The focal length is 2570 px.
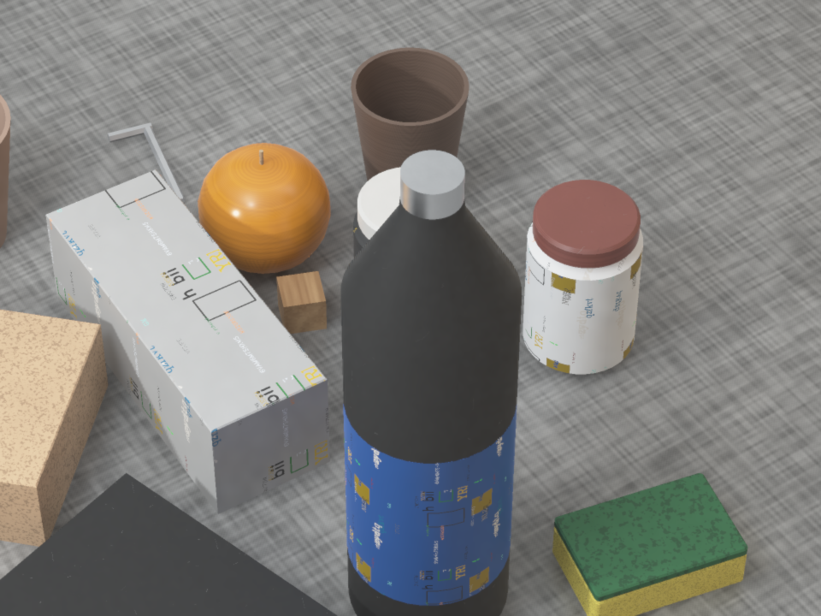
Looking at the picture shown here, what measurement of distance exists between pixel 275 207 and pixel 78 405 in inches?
6.86

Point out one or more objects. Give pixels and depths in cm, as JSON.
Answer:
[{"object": "cup", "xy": [408, 100], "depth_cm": 160.9}, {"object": "sponge", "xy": [649, 548], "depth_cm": 139.3}]

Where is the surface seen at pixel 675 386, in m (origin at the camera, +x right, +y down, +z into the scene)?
(0.156, 0.046, 1.516)

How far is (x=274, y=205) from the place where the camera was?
1528 millimetres

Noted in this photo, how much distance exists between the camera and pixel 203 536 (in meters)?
1.393

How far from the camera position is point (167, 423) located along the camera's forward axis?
1.465 meters

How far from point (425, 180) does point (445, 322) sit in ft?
0.233

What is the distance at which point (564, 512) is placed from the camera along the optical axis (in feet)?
4.756

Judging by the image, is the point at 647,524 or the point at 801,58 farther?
the point at 801,58

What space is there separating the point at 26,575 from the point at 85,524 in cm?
4.5

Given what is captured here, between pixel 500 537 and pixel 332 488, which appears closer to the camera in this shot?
pixel 500 537

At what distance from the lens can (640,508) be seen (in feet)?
4.634

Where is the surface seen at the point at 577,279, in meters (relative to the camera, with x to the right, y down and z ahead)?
(0.095, -0.016, 1.458)

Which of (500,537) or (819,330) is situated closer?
(500,537)

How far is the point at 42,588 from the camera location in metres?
1.369

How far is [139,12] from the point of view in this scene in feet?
5.753

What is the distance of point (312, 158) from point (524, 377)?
0.757 feet

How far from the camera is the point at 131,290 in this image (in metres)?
1.470
